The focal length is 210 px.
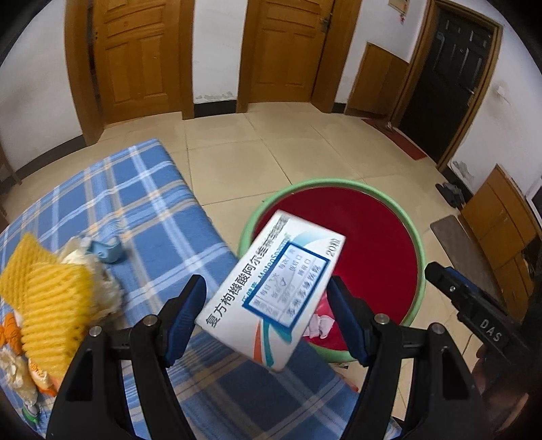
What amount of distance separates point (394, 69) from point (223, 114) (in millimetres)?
1940

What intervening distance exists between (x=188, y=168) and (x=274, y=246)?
1.12m

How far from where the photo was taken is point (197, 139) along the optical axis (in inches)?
50.23

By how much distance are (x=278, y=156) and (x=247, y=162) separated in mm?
207

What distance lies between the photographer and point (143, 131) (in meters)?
1.30

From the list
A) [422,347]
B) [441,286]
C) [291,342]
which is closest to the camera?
[422,347]

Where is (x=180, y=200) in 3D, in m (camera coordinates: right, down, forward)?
(-0.096, -0.025, 0.212)

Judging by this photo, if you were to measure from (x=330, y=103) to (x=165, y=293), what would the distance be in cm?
221.3

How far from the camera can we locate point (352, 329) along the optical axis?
0.07m

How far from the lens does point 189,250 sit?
7.01 inches

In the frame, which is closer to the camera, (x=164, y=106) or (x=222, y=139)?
(x=222, y=139)

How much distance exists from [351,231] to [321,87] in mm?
2025

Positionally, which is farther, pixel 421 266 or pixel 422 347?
pixel 421 266

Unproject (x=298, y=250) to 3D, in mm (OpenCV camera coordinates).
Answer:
(16, 15, 110)

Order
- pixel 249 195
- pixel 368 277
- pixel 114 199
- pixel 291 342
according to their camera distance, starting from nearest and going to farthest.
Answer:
pixel 291 342
pixel 114 199
pixel 368 277
pixel 249 195

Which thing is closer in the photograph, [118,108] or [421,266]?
[421,266]

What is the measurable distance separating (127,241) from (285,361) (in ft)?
0.60

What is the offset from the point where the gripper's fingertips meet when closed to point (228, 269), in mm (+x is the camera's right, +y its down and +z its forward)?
(-34, 4, 42)

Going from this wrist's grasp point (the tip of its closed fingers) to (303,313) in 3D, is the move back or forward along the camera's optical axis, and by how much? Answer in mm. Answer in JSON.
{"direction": "back", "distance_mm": 41}

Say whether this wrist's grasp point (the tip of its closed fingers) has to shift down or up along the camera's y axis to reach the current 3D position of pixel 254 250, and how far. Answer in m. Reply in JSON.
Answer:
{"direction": "up", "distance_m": 0.020}

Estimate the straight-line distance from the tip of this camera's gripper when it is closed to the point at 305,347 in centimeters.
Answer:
6.7

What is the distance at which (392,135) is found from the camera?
6.135 feet

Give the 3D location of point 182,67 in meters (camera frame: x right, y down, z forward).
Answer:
(-0.621, -1.123, 1.093)

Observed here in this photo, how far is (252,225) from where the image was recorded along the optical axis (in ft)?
0.79

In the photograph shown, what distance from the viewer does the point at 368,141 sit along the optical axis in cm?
161.0

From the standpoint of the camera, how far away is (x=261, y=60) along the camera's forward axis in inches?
56.03

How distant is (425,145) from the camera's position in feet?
5.94
